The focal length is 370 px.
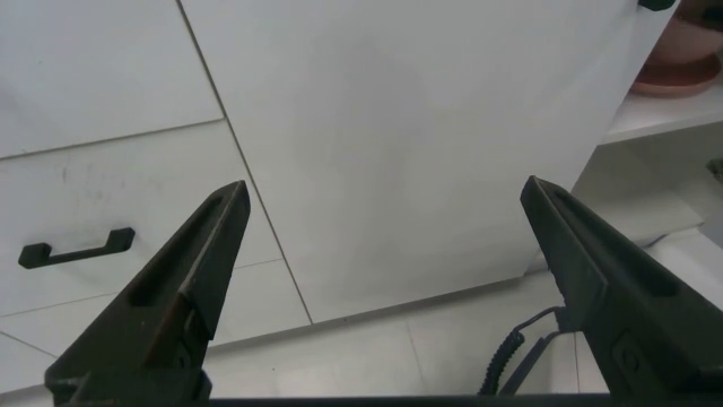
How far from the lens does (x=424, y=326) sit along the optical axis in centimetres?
72.5

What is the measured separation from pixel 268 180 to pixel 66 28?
0.175m

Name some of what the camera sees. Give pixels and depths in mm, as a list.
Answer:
- closed cabinet door [429,147]: 355 mm

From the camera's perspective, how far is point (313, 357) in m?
0.696

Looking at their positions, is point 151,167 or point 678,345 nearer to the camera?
point 678,345

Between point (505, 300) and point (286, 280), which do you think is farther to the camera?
point (505, 300)

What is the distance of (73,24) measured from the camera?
0.693 feet

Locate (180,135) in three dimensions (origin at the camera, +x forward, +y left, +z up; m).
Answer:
(0.283, 0.139, 0.055)

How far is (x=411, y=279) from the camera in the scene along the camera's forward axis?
1.934 ft

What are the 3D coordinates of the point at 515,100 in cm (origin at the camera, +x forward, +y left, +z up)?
(33.4, -14.5, 9.7)

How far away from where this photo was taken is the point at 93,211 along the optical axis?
1.071ft

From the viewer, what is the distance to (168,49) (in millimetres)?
232

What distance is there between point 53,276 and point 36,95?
24.4cm

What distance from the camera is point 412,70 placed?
284mm

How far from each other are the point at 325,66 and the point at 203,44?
82 millimetres

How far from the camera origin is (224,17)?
0.225 m

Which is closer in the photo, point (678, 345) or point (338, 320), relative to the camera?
point (678, 345)

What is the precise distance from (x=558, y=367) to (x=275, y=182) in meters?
0.639
